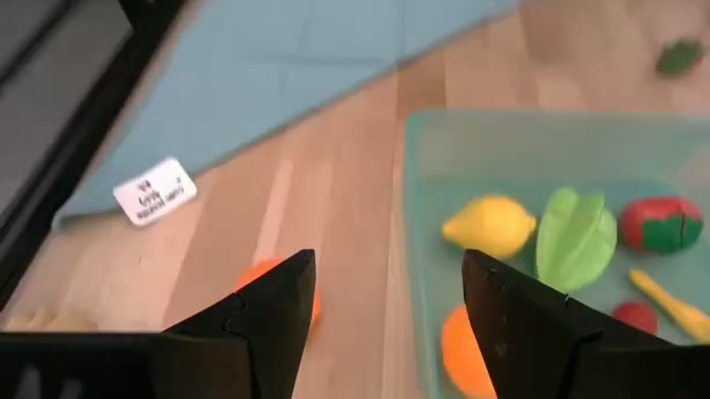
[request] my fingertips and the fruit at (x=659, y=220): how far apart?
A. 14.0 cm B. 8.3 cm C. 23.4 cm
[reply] C
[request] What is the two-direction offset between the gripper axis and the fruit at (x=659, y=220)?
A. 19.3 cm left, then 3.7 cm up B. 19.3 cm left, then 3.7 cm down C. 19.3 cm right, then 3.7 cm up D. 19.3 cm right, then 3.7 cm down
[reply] D
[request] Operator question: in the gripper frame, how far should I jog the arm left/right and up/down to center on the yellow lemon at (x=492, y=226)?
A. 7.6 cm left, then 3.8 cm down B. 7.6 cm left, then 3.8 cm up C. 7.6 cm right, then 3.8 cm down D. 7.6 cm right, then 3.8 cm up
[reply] C
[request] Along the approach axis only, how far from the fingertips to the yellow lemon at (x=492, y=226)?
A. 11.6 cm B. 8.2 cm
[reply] A
